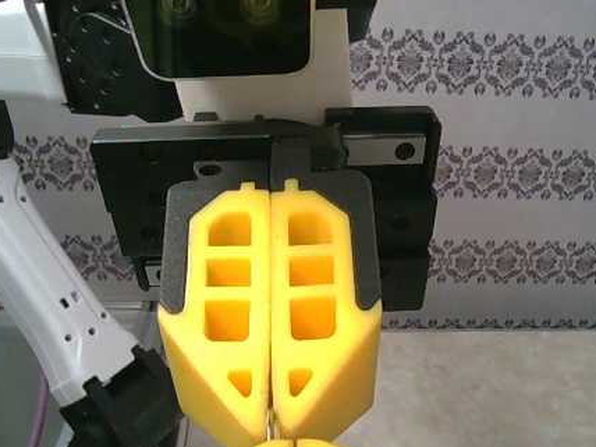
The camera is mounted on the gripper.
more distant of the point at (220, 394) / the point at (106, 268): The point at (106, 268).
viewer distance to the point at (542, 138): 27.6 inches.
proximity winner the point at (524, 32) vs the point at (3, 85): The point at (3, 85).
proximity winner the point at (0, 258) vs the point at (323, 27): The point at (323, 27).
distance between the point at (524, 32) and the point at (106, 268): 23.5 inches.
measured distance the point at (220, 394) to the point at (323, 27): 3.9 inches.
